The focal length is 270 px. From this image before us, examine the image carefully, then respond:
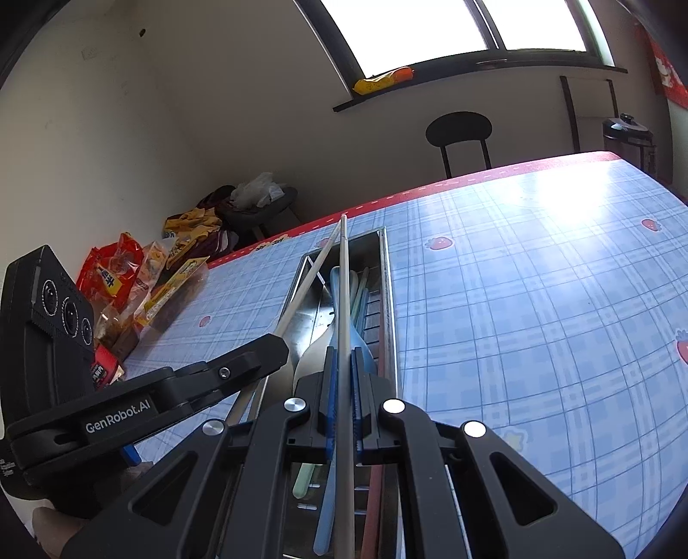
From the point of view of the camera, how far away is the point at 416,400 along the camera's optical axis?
0.154m

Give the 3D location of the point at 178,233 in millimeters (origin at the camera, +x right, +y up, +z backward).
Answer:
(-674, 215, -927)

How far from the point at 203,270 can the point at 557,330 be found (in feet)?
1.863

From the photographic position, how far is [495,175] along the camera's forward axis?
331 mm

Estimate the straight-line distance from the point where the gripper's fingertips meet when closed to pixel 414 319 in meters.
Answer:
0.097

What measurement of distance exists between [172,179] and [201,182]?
7.16 inches

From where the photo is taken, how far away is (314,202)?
47.75 inches

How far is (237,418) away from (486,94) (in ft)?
4.010

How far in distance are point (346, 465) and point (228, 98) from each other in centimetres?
138.0

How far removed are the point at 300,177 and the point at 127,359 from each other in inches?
40.03

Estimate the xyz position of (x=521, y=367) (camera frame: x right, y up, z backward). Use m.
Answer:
(0.113, -0.052, -0.133)

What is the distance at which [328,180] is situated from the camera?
44.47 inches

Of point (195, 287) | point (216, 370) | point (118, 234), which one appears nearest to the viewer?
point (216, 370)

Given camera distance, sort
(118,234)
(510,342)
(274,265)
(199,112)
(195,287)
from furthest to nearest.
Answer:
(199,112) > (118,234) > (195,287) > (274,265) > (510,342)

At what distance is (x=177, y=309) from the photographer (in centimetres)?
44.7

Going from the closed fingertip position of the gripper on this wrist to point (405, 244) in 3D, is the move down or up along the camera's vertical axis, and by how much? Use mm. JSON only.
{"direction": "up", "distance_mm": 84}

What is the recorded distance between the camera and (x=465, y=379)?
149 mm

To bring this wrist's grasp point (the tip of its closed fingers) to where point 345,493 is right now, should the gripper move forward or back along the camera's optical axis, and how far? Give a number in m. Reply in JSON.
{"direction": "back", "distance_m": 0.048}

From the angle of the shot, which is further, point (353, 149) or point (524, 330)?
point (353, 149)

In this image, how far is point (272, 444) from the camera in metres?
0.060

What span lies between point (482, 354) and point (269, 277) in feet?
1.023

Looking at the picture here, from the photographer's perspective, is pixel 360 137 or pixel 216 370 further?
pixel 360 137

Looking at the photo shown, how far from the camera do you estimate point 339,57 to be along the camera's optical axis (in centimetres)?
80.6

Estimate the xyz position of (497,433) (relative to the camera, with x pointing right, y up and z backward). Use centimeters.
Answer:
(8.6, -8.2, -11.2)

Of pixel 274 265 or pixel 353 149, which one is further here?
pixel 353 149

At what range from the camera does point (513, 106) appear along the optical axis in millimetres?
733

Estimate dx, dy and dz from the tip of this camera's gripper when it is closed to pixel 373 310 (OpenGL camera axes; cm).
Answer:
(2.7, 1.5, -10.7)
